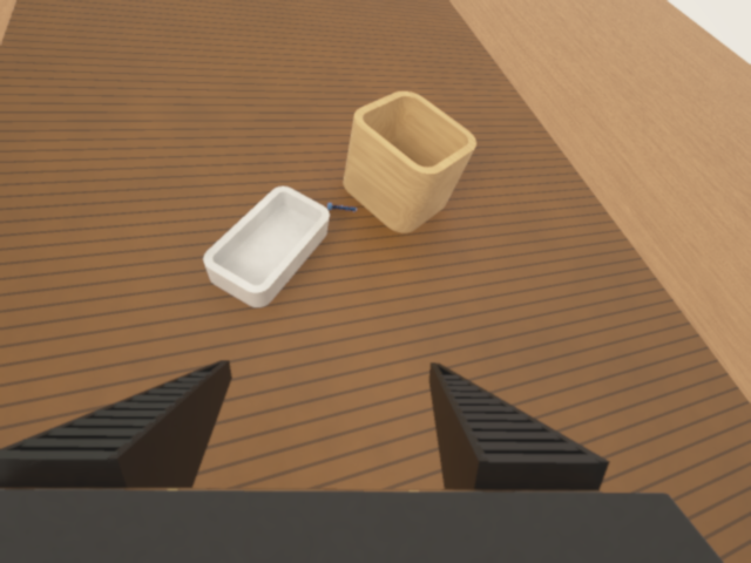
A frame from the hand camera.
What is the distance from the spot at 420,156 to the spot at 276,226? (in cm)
16
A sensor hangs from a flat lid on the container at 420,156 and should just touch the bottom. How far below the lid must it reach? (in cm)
7
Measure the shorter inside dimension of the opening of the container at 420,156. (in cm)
7
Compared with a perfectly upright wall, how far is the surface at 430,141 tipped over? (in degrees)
0
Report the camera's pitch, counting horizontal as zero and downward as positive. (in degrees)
56
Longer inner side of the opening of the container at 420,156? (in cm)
8
